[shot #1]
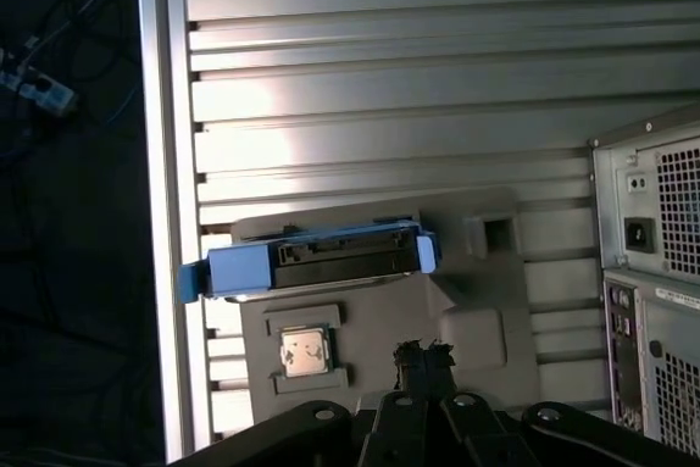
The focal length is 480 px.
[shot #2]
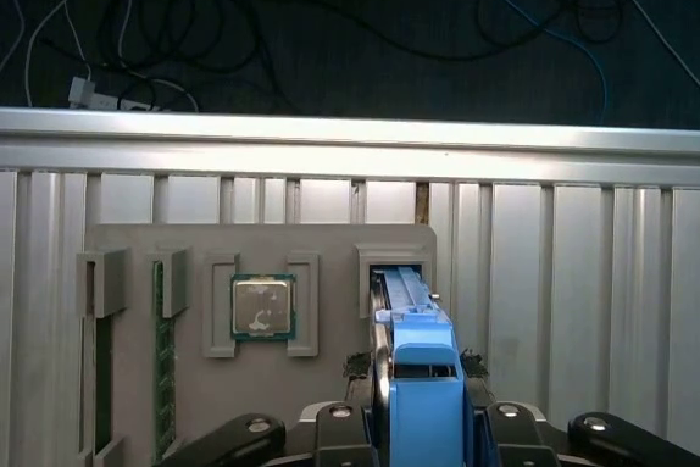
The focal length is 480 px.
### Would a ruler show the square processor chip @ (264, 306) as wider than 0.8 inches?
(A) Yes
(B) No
A

